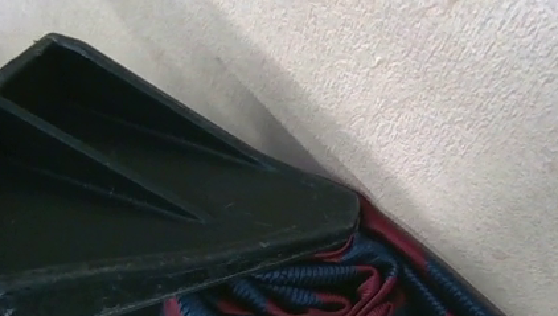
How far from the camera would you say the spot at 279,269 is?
144 mm.
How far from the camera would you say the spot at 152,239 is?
129 mm.
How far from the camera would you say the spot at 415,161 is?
130 mm.
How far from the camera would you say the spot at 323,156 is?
155 mm.
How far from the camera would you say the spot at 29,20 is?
275 mm.
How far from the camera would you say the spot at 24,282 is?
108 mm.
